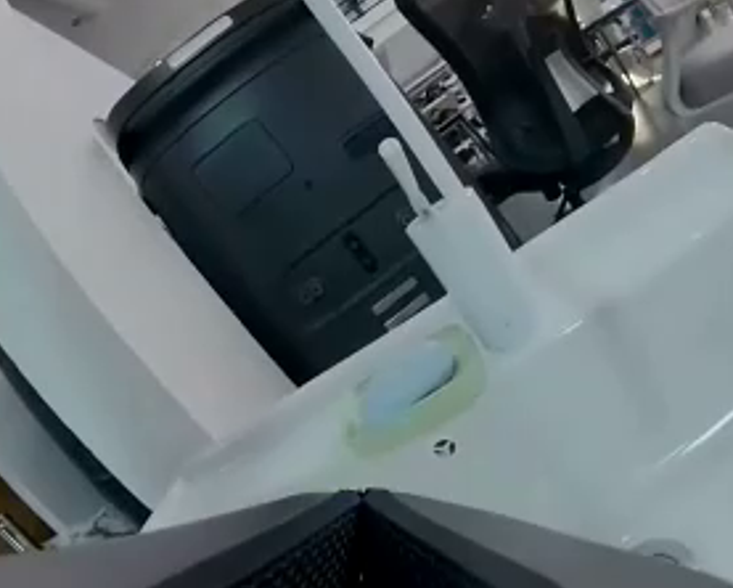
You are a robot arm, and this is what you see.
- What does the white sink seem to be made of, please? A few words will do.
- Glossy white ceramic
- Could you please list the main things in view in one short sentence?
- There is a white sink with a dispenser or faucet-like fixture, a pale blue bar on a yellowish-green dish, a large dark panel or case, and a black chair.
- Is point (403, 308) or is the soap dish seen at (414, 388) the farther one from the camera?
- Point (403, 308), by depth.
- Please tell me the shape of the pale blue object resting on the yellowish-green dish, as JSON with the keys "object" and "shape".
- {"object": "pale blue object", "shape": "rounded oval"}
